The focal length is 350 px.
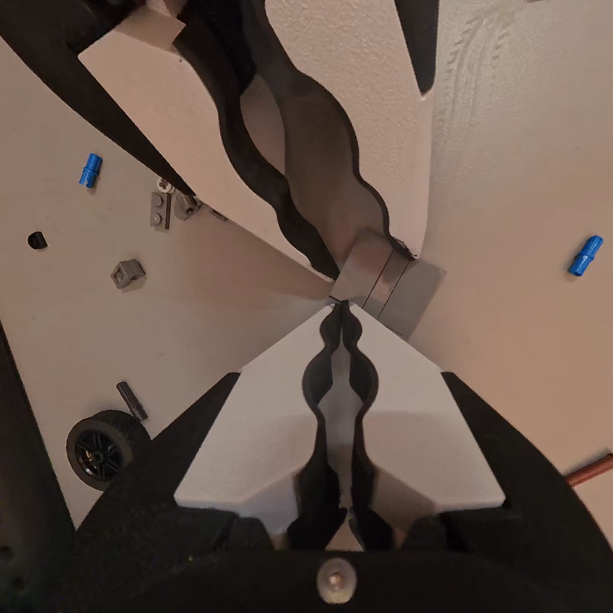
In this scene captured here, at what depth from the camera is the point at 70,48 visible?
0.303 feet

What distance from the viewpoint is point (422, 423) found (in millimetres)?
75

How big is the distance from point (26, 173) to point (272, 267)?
5.49 inches

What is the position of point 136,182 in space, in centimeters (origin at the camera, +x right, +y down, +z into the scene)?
(-8.0, -5.8, 18.5)

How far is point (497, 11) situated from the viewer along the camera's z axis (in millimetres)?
134

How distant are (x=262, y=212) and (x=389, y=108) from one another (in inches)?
1.95

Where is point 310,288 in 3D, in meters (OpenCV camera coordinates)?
(0.004, -0.007, 0.165)

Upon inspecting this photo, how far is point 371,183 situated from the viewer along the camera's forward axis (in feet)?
0.350

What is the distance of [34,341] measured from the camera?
0.214 m

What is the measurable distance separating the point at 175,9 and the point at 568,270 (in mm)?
153

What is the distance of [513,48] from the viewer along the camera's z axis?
133mm

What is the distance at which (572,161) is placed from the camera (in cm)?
12.9

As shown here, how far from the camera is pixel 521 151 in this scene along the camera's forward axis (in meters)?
0.135

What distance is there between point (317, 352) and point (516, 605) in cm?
7.1

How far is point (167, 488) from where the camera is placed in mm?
65

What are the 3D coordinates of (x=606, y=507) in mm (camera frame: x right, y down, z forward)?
(134, 90, 132)
